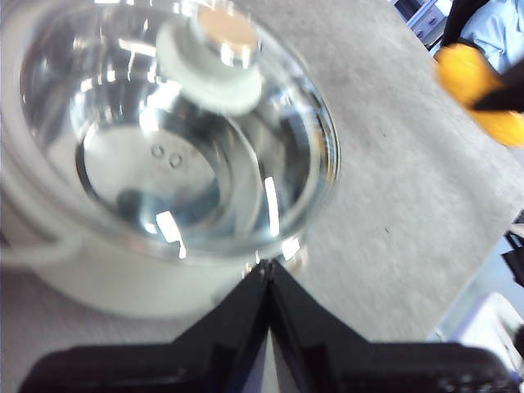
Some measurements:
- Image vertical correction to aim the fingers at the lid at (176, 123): Up.
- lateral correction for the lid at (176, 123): Left 9.2 cm.
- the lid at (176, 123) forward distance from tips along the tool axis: 25.9 cm.
